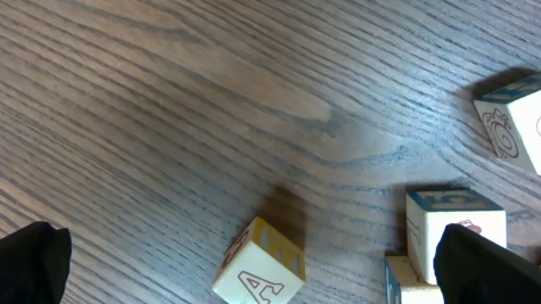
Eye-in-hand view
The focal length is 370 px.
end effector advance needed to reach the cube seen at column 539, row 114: 5.2 centimeters
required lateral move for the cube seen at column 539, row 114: right
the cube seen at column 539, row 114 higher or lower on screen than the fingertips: higher
